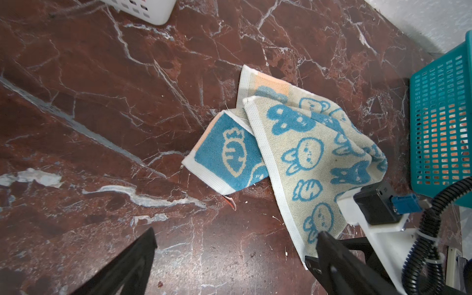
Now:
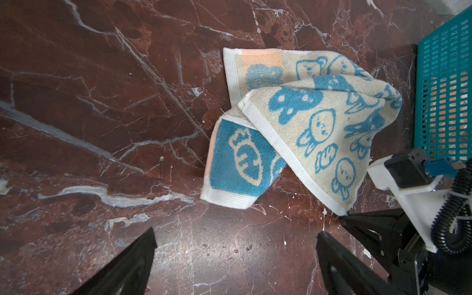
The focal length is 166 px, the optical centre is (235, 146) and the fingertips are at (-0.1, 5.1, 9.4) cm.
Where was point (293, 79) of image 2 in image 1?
[295, 106]
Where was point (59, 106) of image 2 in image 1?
[106, 119]
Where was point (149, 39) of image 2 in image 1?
[179, 70]
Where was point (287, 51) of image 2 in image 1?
[295, 87]
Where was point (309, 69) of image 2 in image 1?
[312, 106]
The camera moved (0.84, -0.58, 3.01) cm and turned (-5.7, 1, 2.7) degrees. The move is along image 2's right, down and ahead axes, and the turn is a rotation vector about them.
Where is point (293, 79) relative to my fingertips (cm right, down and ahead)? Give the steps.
Same point in image 1: (295, 106)
Lens distortion: small
Corrected for the turn = (295, 106) rotated by (5.7, -1, -2.7) degrees = (291, 86)
Disparity in y = 86 − 79 = 7 px, too small to triangulate
Depth ≈ 23.1 cm
Right of the camera ≈ 8.1 cm
Down from the camera ≈ -8.8 cm
Offset = (right, down, depth) − fingertips = (8.1, -8.8, 23.1) − (-0.1, 5.1, 9.4) = (8.2, -13.9, 13.7) cm
Would the fingertips close on that exact spot? no
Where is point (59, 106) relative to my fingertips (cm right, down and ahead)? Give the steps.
Same point in image 1: (106, 119)
Lens distortion: small
Corrected for the turn = (106, 119) rotated by (5.7, -1, -2.7) degrees = (97, 108)
Disparity in x = 97 − 59 = 38 px
Pixels from centre = 97 − 235 = -138 px
Depth = (focal length × move right − pixels from centre × move ahead) / disparity = (166 × 0.84 − (-138) × 3.01) / 38 = (139.44 − (-415.38)) / 38 = 554.82 / 38 = 14.6 cm
Right of the camera ≈ -15.6 cm
Down from the camera ≈ -3.3 cm
Offset = (right, down, depth) − fingertips = (-15.6, -3.3, 14.6) − (-0.1, 5.1, 9.4) = (-15.5, -8.4, 5.2) cm
Would the fingertips close on that exact spot? no
